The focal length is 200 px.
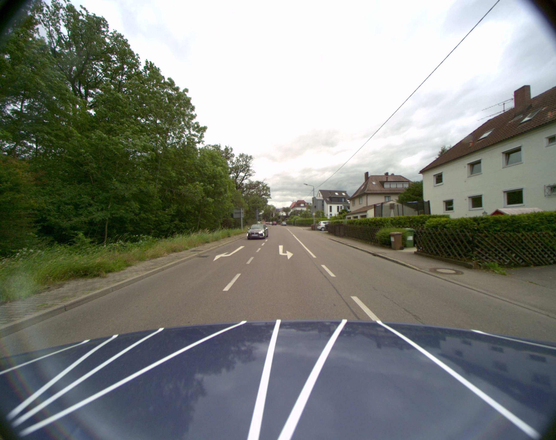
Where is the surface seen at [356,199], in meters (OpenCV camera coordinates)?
(16.44, -4.73, 41.43)

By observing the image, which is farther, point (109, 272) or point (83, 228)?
point (83, 228)

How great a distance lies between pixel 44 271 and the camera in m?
4.86

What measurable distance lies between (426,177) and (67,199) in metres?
30.1

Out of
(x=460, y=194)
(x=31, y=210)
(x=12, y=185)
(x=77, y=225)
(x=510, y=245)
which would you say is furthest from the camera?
(x=460, y=194)

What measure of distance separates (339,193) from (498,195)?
6401cm

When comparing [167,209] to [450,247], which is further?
[167,209]

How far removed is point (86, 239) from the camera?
11.6m

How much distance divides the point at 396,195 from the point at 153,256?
39.6 metres

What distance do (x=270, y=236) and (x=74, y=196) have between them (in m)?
16.5

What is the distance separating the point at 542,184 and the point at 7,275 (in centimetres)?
2370

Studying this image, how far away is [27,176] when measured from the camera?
7874 mm

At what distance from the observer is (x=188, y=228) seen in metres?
20.5

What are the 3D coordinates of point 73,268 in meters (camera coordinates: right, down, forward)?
(-5.59, 1.26, 5.32)

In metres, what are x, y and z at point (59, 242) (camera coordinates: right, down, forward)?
(-12.59, 1.13, 11.19)

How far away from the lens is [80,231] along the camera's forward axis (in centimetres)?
1096

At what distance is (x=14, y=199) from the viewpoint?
6830 millimetres

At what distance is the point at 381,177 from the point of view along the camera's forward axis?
40.2 metres

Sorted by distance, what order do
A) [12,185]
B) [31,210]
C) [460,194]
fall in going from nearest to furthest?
[12,185]
[31,210]
[460,194]

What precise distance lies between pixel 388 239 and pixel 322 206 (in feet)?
207

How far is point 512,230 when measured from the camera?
6.14 m

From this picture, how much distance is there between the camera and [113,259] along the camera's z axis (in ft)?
21.6

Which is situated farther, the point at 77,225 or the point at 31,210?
the point at 77,225
